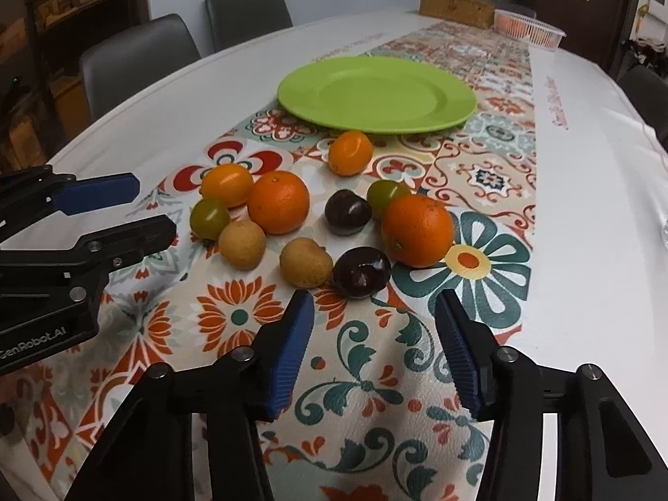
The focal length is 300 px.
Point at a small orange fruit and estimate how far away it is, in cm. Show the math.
Position in the image: (351, 152)
Edges: (329, 168), (369, 139)
Size in pixels = sqrt((369 - 329)**2 + (168 - 139)**2) = 49 px
True size ~ 3.6 cm
Depth = focal length * true size / size in pixels = 300 * 3.6 / 49 = 22.0 cm
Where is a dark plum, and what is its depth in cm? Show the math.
Position in the image: (362, 273)
Edges: (332, 272), (390, 272)
Size in pixels = 390 - 332 = 58 px
True size ~ 3.0 cm
Depth = focal length * true size / size in pixels = 300 * 3.0 / 58 = 15.5 cm
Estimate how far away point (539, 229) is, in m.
0.202
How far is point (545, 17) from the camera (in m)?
1.656
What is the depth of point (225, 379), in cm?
6.3
